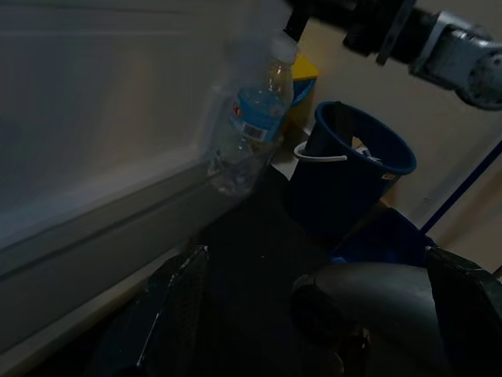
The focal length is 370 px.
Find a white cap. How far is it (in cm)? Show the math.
Location: (283, 45)
Opposite edges: (280, 60), (288, 35)
Apparent size = sqrt((288 - 280)**2 + (60 - 35)**2) = 26 px
Actual size ~ 2.5 cm
Distance = focal length * actual size / apparent size = 370 * 2.5 / 26 = 35.6 cm
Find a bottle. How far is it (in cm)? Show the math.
Location: (247, 135)
Opposite edges: (226, 194), (284, 34)
Apparent size = sqrt((284 - 226)**2 + (194 - 34)**2) = 170 px
Actual size ~ 20.3 cm
Distance = focal length * actual size / apparent size = 370 * 20.3 / 170 = 44.2 cm
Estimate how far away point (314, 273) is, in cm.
48.5
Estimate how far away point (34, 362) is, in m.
0.510
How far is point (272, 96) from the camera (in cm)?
39.9
